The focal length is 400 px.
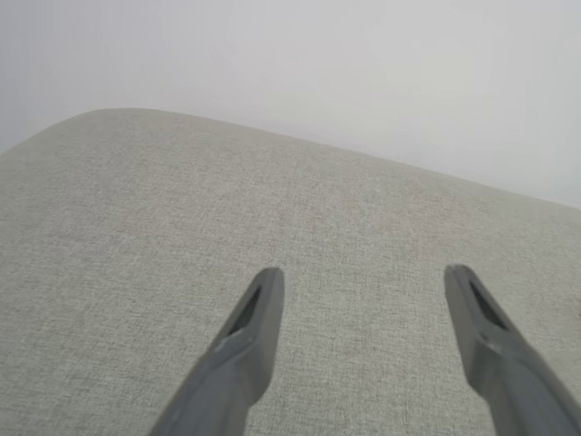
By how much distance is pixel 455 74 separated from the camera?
0.560 metres

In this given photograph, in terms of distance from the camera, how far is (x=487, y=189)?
442mm

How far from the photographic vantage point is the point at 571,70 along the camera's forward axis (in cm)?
52.2

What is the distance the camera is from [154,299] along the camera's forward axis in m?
0.251

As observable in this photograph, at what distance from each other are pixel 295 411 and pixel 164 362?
7.1cm

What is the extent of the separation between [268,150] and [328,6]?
0.250 meters

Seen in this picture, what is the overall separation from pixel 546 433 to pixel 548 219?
1.354 ft

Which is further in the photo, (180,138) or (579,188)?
(579,188)

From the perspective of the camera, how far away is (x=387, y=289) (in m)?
0.272

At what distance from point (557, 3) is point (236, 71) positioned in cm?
46.1

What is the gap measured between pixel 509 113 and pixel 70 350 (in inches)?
24.06

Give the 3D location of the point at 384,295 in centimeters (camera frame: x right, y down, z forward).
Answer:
(6.3, 5.2, 26.7)

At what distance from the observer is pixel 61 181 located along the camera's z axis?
355 mm

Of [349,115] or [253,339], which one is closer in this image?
[253,339]

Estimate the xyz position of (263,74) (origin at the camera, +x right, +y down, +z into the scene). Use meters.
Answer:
(-0.039, -0.213, 0.615)

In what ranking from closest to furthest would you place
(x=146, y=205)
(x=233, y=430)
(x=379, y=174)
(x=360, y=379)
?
1. (x=233, y=430)
2. (x=360, y=379)
3. (x=146, y=205)
4. (x=379, y=174)

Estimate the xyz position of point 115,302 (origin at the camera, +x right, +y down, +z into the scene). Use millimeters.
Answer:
(-97, 48, 249)

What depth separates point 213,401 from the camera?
0.247 feet

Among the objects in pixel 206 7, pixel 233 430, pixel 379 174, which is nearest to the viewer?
pixel 233 430

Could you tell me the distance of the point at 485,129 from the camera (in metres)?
0.596

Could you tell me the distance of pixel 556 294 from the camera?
284 mm

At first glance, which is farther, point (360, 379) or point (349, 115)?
point (349, 115)

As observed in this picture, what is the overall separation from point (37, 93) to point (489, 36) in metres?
0.692
